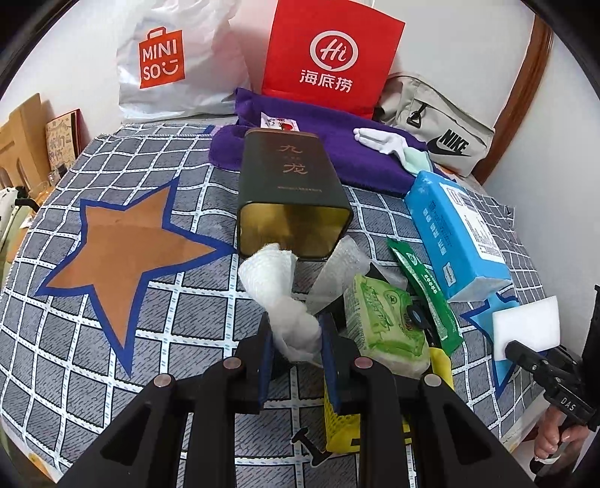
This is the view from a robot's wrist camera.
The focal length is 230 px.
Relative to the point at <136, 387>, how far back does the point at <148, 195> sit? Round it.
=> 9 cm.
What's the range from the camera to the point at <223, 174>? Round it.
=> 24 cm.
what is distance of the point at <243, 422> to the camera
Round it.
=> 11 cm.
How far from the camera would you say the point at <379, 392> is? Round it.
=> 6 cm.
What is the depth value of the point at <360, 297>? Round it.
=> 15 cm.
